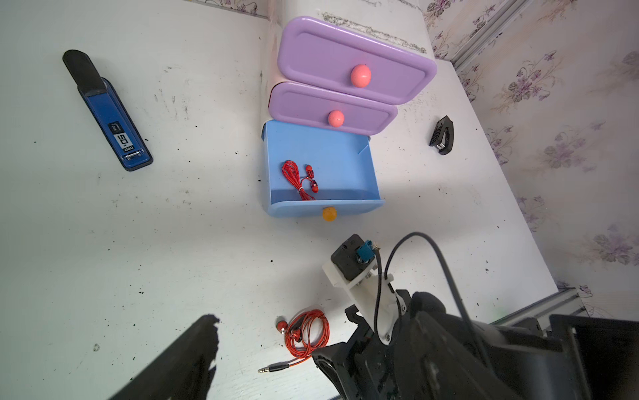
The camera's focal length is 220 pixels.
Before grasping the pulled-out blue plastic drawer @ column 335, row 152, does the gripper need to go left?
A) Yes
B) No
B) No
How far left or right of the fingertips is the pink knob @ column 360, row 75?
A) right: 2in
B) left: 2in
A) right: 2in
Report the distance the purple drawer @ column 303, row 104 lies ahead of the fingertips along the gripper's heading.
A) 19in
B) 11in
B) 11in
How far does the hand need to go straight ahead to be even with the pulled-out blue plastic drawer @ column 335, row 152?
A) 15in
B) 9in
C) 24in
A) 15in
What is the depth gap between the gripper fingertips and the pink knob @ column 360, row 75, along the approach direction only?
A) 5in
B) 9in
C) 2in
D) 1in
B) 9in
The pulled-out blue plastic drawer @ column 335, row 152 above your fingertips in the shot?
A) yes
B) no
A) yes
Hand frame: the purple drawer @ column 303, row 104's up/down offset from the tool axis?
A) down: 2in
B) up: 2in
B) up: 2in
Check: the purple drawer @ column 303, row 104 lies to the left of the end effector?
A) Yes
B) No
A) Yes
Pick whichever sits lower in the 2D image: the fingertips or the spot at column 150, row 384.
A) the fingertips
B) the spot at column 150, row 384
B) the spot at column 150, row 384
